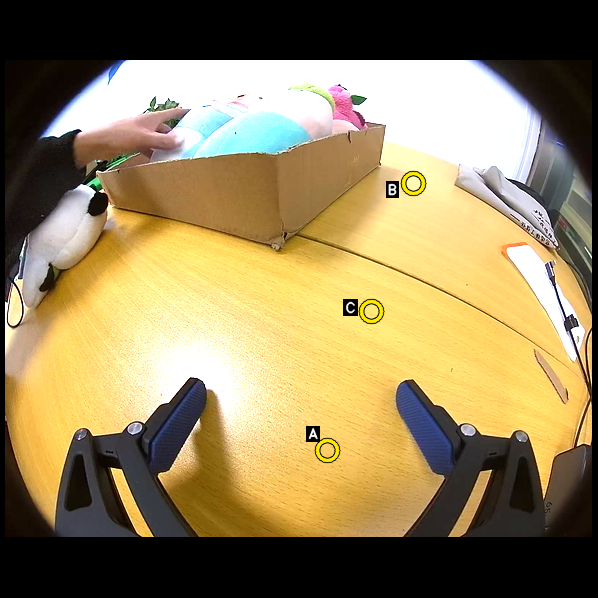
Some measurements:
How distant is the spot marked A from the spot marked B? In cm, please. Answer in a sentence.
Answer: A straight line from the spot marked B to the spot marked A would be 39.8 centimeters long.
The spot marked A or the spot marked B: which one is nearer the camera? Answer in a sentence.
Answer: Between the spot marked A and the spot marked B, the one more in the foreground is the spot marked A.
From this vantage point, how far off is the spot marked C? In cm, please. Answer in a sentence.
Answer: The camera depth at the spot marked C is 14.0 centimeters.
